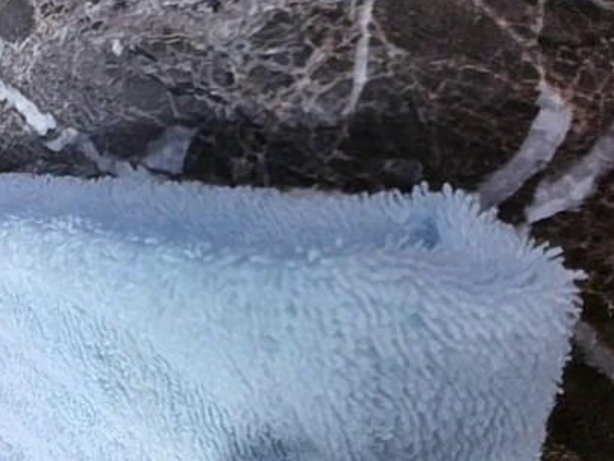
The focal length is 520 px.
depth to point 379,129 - 3.0 inches
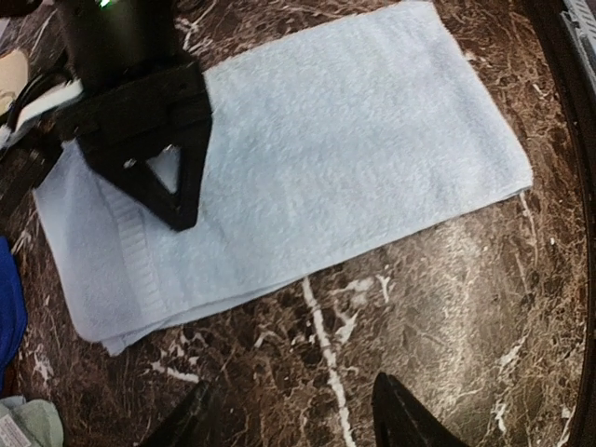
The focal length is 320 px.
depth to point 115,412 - 7.7 inches
